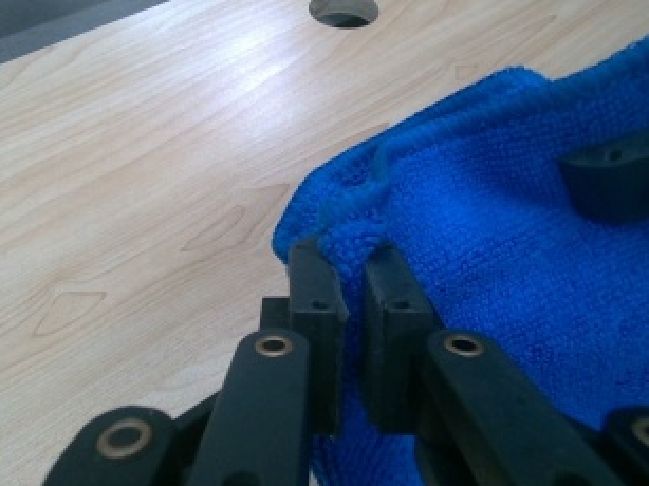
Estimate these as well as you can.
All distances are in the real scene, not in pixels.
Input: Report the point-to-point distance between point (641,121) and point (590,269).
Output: The Euclidean distance from point (641,121) to point (590,269) measures 38 mm.
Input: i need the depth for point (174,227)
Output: Point (174,227) appears at a camera distance of 211 mm.
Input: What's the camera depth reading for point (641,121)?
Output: The camera sees point (641,121) at a depth of 109 mm.
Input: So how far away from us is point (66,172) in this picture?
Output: The distance from the camera to point (66,172) is 225 mm.
